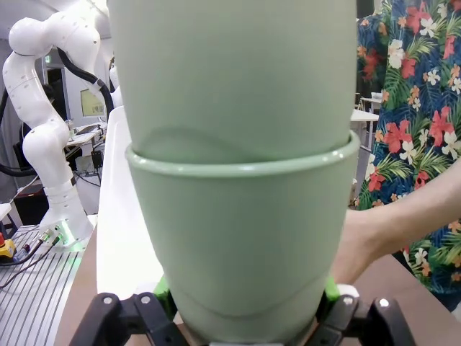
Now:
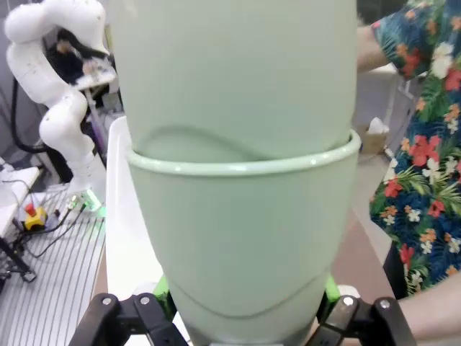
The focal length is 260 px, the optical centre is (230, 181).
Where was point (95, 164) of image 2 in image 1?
[73, 194]
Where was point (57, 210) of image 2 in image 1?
[27, 245]
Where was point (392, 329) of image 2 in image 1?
on the gripper
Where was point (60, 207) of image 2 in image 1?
[30, 243]
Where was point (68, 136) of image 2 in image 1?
[50, 153]
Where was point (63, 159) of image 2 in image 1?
[34, 217]
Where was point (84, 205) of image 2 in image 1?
[57, 238]
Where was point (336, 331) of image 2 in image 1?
on the gripper
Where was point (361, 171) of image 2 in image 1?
hidden
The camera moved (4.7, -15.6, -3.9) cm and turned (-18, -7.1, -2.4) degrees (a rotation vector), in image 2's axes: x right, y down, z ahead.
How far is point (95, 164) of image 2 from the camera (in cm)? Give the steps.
In image 1: (73, 194)
Lens distortion: too large to triangulate
Depth ≈ 80.1 cm
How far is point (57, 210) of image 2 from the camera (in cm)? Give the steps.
In image 1: (27, 245)
Lens distortion: too large to triangulate
Depth ≈ 84.9 cm
